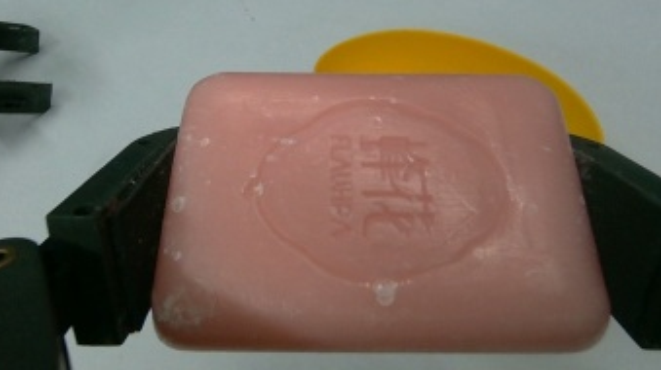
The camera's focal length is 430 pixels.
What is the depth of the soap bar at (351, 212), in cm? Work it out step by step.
True size ≈ 7.5 cm
Edge pixels: (167, 211), (586, 215)
Size in pixels = sqrt((586 - 167)^2 + (215 - 211)^2) = 419 px
Distance from the camera = focal length * true size / size in pixels = 430 * 7.5 / 419 = 7.7 cm
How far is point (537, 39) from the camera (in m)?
0.261
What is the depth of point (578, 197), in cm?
7.7
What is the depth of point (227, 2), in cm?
34.3
